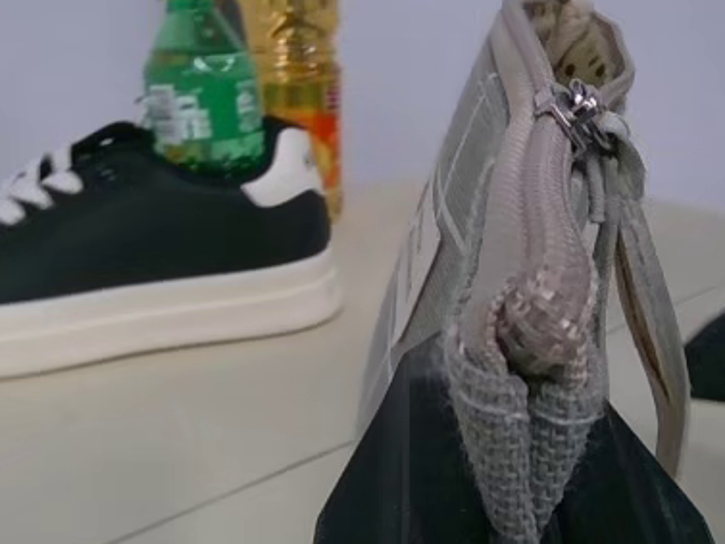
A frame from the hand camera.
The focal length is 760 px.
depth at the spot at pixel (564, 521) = 0.060 metres
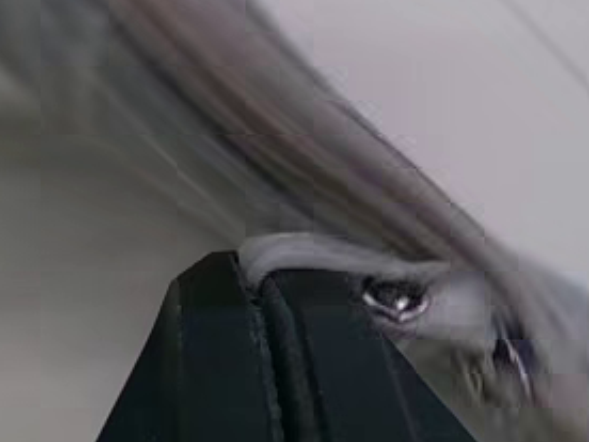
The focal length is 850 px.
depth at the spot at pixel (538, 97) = 0.269 metres
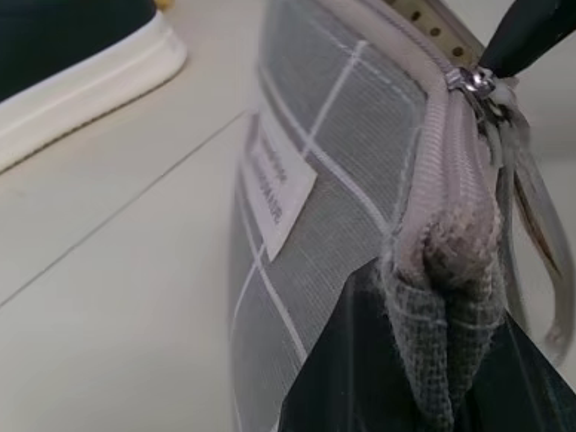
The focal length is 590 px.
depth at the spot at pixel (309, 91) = 0.143 metres
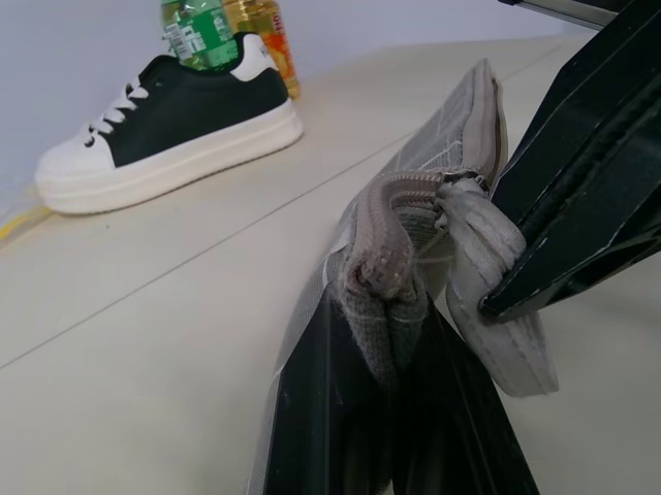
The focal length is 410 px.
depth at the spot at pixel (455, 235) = 0.071 metres
